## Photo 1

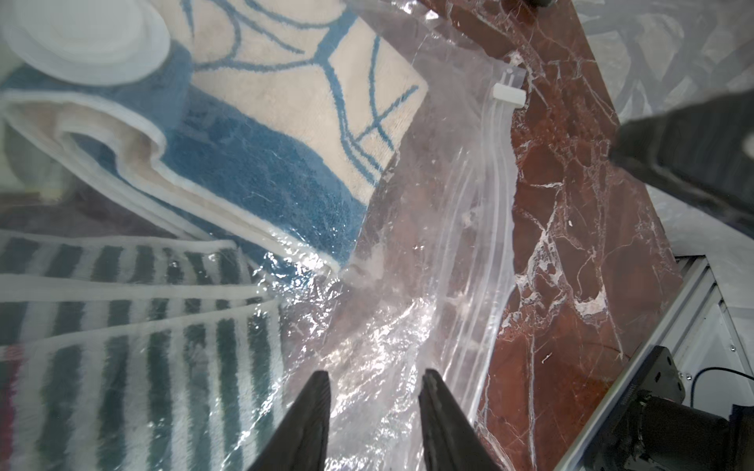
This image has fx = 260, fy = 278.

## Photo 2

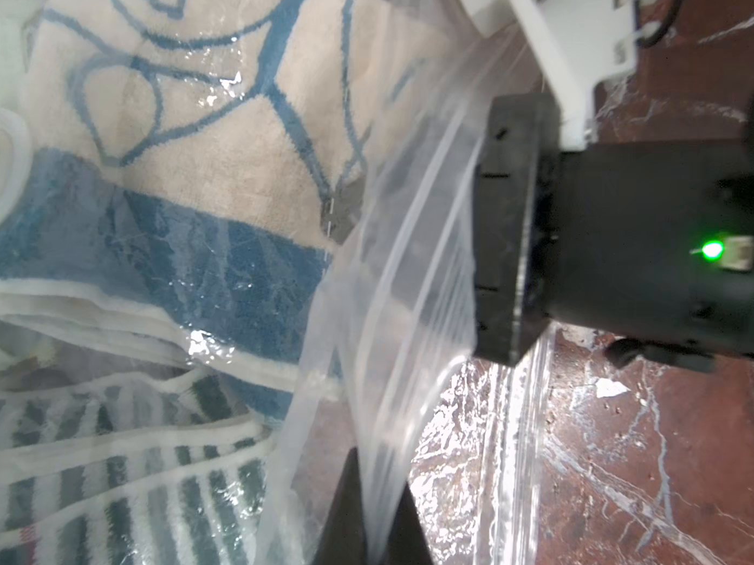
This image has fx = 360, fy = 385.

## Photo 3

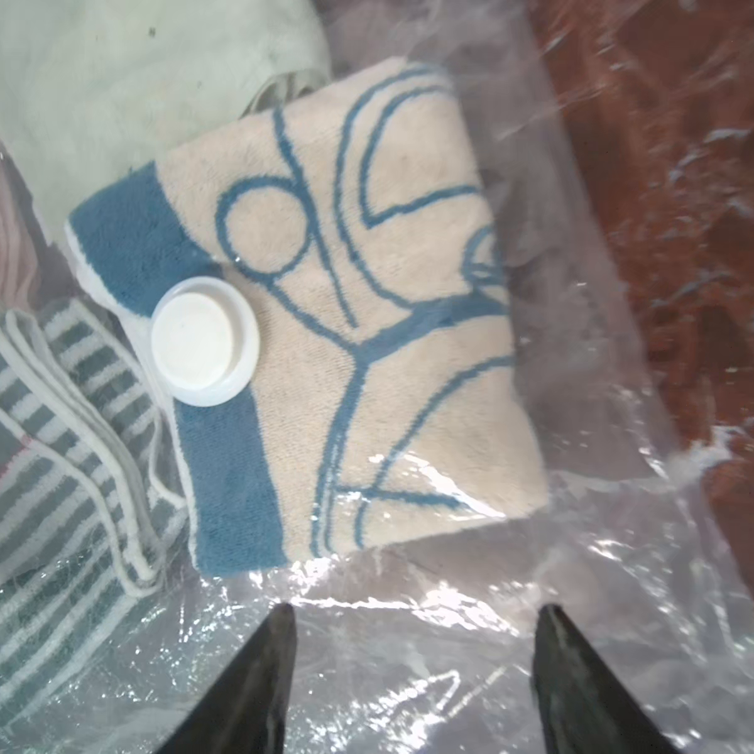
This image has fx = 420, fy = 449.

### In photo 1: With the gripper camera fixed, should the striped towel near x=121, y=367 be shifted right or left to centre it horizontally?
right

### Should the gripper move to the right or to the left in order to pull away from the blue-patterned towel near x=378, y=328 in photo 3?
right

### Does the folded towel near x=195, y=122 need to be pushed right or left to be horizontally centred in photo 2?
right

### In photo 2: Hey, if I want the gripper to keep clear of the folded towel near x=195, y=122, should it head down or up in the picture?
down

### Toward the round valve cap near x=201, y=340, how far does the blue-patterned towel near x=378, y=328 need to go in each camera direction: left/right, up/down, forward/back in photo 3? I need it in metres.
0.065 metres to the left, then 0.004 metres down, then 0.001 metres back

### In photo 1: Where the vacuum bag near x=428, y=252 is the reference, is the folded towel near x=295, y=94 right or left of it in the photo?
left

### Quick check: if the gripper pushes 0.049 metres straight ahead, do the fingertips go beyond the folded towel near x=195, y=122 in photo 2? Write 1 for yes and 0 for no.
0

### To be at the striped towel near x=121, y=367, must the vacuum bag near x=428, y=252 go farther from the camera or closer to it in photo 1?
closer

